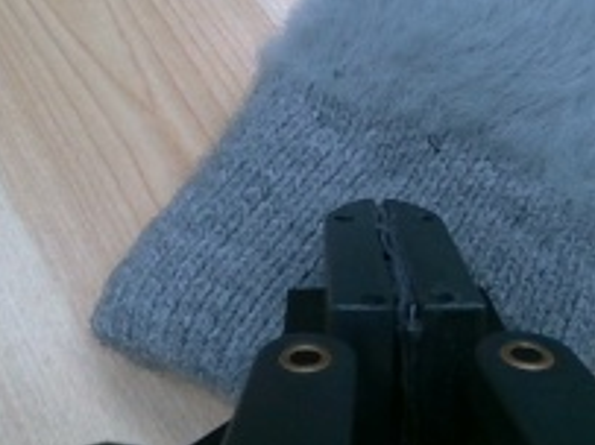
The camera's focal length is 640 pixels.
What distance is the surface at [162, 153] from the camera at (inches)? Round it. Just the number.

6

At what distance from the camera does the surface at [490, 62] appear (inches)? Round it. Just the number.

6

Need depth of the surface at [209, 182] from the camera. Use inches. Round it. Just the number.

5

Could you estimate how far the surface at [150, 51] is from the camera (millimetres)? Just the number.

162

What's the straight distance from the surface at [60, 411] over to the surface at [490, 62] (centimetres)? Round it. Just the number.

12

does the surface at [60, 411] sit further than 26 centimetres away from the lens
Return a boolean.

False

